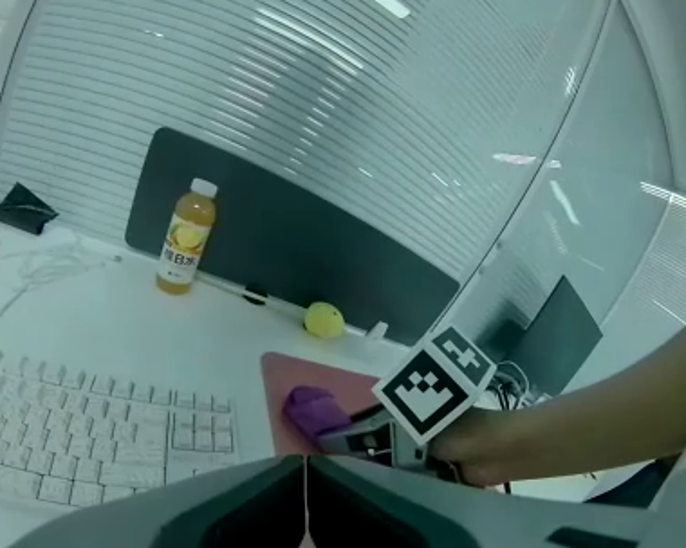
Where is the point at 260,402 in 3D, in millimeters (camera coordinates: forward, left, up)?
(312, 104, -165)

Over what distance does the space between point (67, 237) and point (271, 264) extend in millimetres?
415

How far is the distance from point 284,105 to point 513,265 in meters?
0.81

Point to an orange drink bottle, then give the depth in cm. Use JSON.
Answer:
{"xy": [185, 237], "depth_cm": 38.4}

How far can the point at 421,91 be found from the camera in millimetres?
552

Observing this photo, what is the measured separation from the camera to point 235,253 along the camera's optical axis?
0.52 m

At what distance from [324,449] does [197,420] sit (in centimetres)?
15.0

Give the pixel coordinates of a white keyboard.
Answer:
[31,420]

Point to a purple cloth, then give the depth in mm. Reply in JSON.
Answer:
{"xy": [313, 410], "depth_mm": 295}

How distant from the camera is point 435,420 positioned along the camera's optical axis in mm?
191

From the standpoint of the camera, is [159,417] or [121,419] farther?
[159,417]

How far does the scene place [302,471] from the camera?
8.5cm

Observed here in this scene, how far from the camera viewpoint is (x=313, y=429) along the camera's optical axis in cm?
28.4

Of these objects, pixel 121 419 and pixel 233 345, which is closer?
pixel 121 419

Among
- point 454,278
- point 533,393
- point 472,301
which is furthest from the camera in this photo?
point 533,393

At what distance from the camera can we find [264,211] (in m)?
0.51

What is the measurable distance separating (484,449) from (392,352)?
54.3 centimetres

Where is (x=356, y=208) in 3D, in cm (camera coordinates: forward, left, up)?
(60.6, -3.1, 14.5)

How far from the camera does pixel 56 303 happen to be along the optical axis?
24.3cm

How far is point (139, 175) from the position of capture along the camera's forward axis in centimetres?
40.7
